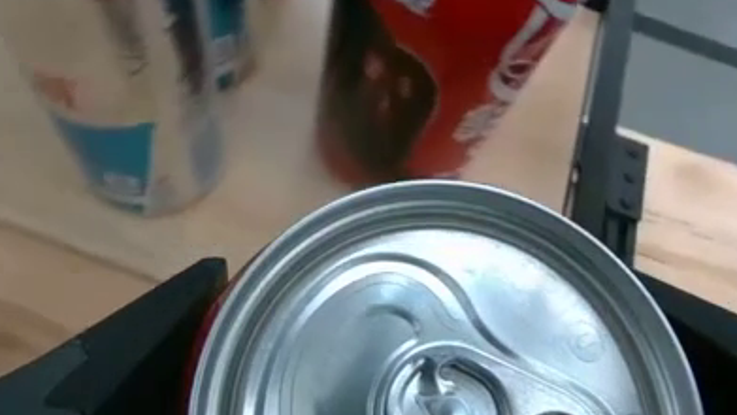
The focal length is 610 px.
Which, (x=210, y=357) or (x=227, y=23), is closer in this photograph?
(x=210, y=357)

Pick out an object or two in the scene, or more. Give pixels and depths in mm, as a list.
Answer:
- red can [445,370]: 65 mm

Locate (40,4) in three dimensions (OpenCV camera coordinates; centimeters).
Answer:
(-6.7, -4.1, 12.2)

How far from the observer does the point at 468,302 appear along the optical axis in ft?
0.23

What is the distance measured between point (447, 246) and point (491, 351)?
13mm

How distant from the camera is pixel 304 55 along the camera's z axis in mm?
261

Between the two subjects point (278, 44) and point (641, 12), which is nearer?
point (278, 44)

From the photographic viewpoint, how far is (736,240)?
1.406 ft

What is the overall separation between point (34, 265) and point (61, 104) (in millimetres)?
235

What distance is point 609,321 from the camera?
0.07 meters

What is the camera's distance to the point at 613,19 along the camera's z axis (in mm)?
270

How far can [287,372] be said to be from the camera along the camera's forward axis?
6.6 cm

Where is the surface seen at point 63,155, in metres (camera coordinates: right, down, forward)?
(-0.116, -0.020, 0.231)

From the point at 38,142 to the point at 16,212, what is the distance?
2.9cm

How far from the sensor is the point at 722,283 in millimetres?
415

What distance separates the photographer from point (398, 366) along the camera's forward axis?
0.214 feet

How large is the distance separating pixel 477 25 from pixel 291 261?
9.7 cm

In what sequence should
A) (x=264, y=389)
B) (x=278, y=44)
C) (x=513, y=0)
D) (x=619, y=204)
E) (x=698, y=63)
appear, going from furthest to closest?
(x=698, y=63) → (x=619, y=204) → (x=278, y=44) → (x=513, y=0) → (x=264, y=389)
